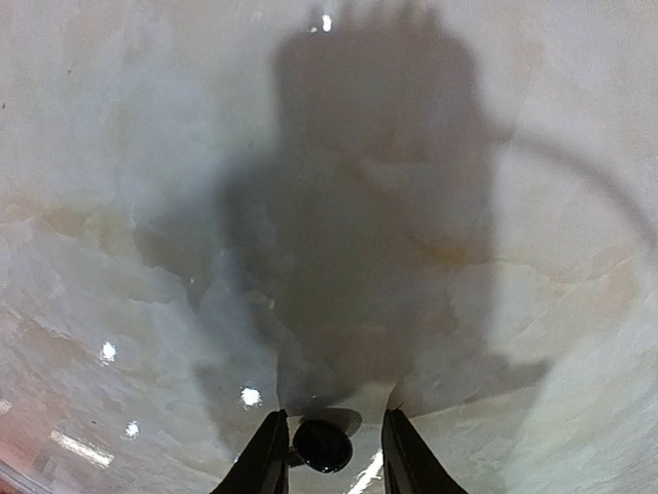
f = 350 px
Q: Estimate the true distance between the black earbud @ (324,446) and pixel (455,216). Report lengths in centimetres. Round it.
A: 8 centimeters
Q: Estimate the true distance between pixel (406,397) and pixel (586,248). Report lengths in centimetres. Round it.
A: 6 centimeters
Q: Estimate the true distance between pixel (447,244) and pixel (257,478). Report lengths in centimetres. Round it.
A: 6 centimeters
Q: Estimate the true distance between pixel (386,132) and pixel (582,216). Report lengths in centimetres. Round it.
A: 5 centimeters
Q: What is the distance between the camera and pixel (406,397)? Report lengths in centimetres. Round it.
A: 9 centimeters
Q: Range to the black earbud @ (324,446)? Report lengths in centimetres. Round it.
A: 9 centimeters
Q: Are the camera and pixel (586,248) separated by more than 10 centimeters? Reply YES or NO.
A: NO
